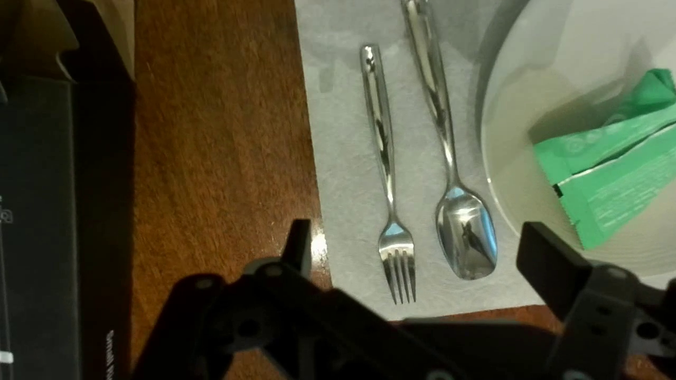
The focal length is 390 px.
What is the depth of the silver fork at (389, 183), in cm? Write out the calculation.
True size ≈ 18.8 cm
Endpoints: (376, 44), (401, 303)
Size in pixels = √((401 - 376)² + (303 - 44)²) = 260 px
Distance = focal length × true size / size in pixels = 390 × 18.8 / 260 = 28.2 cm
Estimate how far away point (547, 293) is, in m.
0.138
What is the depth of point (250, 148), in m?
0.270
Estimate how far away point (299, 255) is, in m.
0.127
